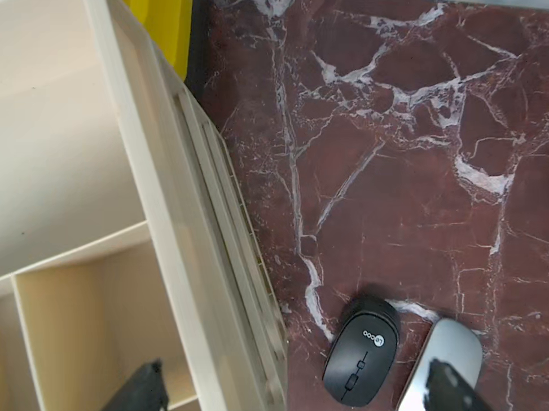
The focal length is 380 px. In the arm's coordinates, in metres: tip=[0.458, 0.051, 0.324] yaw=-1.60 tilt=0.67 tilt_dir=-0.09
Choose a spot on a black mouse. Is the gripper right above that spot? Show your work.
Black mouse: pixel (361, 357)
Where the gripper would land: (282, 283)
Error right in the picture ≈ 0.076 m
Error up in the picture ≈ -0.062 m
Picture right, in the arm's axes = (cos(yaw), sin(yaw)) = (cos(-1.60), sin(-1.60)) = (-0.029, -1.000)
Picture up, in the arm's axes = (-sin(yaw), cos(yaw)) = (1.000, -0.029)
Move = error right · picture right + error up · picture up = 0.076 · (-0.029, -1.000) + (-0.062) · (1.000, -0.029) = (-0.064, -0.074) m
Target = tip + move = (0.458, 0.051) + (-0.064, -0.074) = (0.394, -0.023) m
Length of the move = √((-0.064)² + (-0.074)²) = 0.098 m
Lined up (within 0.02 m)? 0.098 ≥ 0.02, so no
